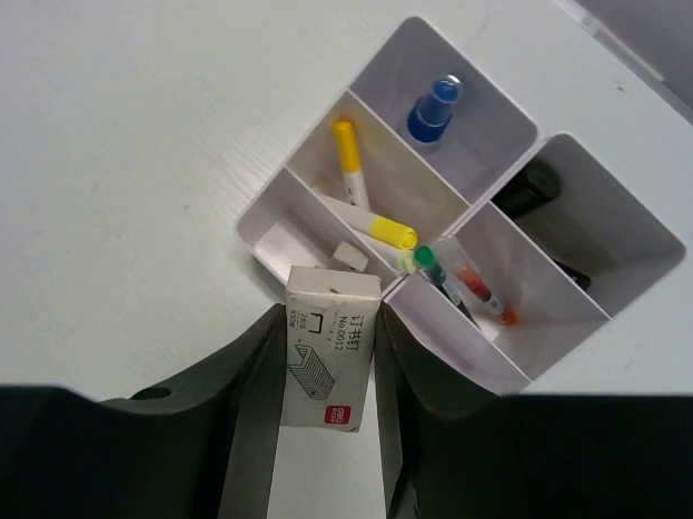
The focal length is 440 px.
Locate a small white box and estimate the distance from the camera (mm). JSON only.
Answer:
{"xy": [329, 352], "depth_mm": 143}

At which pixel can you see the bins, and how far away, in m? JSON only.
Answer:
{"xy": [501, 381], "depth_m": 0.273}

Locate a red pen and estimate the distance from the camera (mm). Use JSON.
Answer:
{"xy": [484, 296], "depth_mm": 284}

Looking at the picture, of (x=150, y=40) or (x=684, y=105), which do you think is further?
(x=684, y=105)

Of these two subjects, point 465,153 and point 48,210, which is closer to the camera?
point 465,153

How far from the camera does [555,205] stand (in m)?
0.263

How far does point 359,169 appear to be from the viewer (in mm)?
273

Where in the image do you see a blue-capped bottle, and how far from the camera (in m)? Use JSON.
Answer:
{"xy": [434, 109], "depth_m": 0.229}

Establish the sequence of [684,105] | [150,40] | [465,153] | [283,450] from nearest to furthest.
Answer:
[465,153]
[283,450]
[150,40]
[684,105]

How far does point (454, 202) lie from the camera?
0.242 metres

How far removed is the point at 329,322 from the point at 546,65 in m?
0.357

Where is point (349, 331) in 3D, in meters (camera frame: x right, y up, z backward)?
(0.001, -0.023, -0.140)

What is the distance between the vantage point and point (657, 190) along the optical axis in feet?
1.221

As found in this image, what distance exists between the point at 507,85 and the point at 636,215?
0.641 ft

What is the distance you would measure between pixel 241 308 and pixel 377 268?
0.399 ft

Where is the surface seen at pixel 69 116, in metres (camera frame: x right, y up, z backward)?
(-0.213, 0.111, -0.336)

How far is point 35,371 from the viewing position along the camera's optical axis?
30.7 cm

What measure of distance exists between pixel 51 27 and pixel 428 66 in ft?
1.011

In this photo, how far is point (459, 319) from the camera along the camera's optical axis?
10.12 inches

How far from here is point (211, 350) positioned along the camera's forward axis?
0.319 meters

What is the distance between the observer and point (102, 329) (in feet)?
1.033

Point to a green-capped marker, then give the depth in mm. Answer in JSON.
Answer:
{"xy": [428, 260], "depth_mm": 228}
